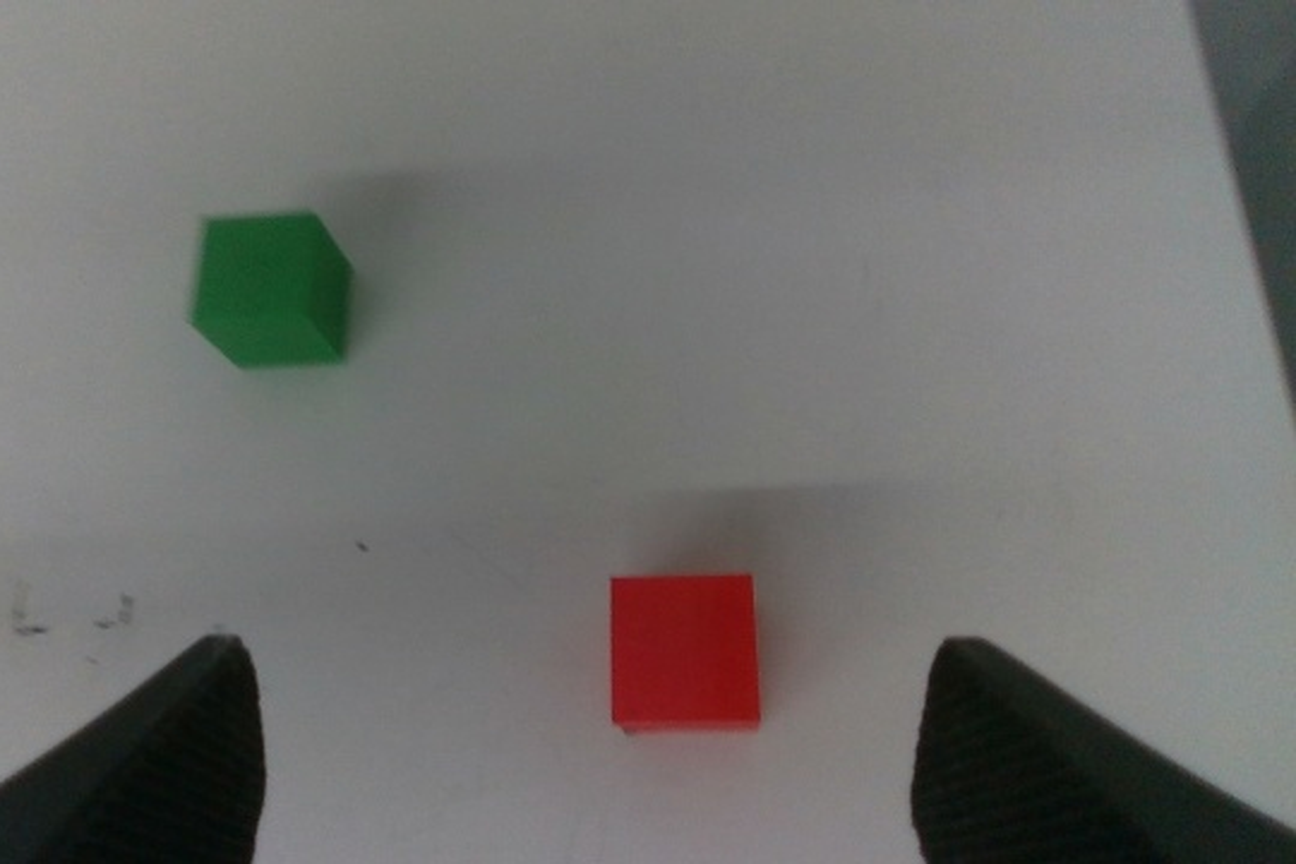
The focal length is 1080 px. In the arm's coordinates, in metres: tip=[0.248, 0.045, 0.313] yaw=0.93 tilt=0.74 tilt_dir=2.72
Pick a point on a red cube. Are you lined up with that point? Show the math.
Red cube: at (685, 622)
Where the gripper would land if lowered vertically: (703, 809)
Offset right in the picture ≈ -0.001 m
Offset up in the picture ≈ 0.058 m
Picture right, in the arm's axes = (cos(yaw), sin(yaw)) = (cos(0.93), sin(0.93)) = (0.598, 0.802)
Picture up, in the arm's axes = (-sin(yaw), cos(yaw)) = (-0.802, 0.598)
Move = offset right × picture right + offset up × picture up = -0.001 × (0.598, 0.802) + 0.058 × (-0.802, 0.598) = (-0.047, 0.034) m
New position = tip + move = (0.248, 0.045) + (-0.047, 0.034) = (0.201, 0.079) m
Distance to move = √((-0.047)² + 0.034²) = 0.058 m
Lined up (within 0.02 m)? 0.058 ≥ 0.02, so no
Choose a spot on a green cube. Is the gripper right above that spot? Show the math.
Green cube: at (274, 272)
Where the gripper would land if lowered vertically: (703, 809)
Offset right in the picture ≈ -0.163 m
Offset up in the picture ≈ 0.207 m
Picture right, in the arm's axes = (cos(yaw), sin(yaw)) = (cos(0.93), sin(0.93)) = (0.598, 0.802)
Picture up, in the arm's axes = (-sin(yaw), cos(yaw)) = (-0.802, 0.598)
Move = offset right × picture right + offset up × picture up = -0.163 × (0.598, 0.802) + 0.207 × (-0.802, 0.598) = (-0.263, -0.007) m
New position = tip + move = (0.248, 0.045) + (-0.263, -0.007) = (-0.015, 0.038) m
Distance to move = √((-0.263)² + (-0.007)²) = 0.263 m
Lined up (within 0.02 m)? 0.263 ≥ 0.02, so no
